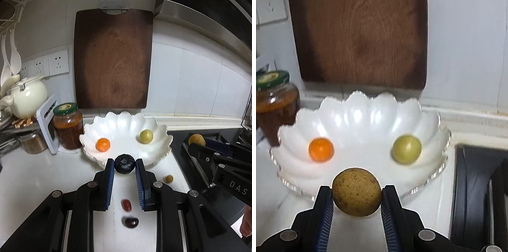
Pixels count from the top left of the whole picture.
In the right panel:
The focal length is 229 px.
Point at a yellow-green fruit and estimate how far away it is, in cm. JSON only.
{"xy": [406, 149], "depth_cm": 35.0}
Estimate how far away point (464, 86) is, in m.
0.401
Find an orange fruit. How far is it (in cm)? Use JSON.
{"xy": [321, 149], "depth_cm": 38.6}
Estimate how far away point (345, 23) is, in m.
0.384
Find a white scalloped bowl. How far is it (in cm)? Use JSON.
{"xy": [427, 120], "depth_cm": 39.5}
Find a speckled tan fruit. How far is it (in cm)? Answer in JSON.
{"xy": [357, 191], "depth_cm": 11.2}
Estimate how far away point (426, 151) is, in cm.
36.9
